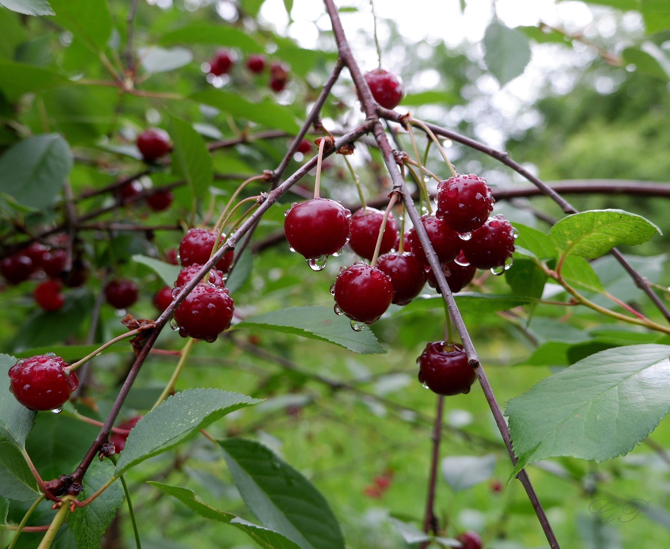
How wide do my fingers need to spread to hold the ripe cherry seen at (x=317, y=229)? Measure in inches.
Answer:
~0.7 in
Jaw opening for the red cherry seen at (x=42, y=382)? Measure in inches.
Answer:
~0.8 in
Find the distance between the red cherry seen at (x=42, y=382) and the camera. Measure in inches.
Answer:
~7.3 in
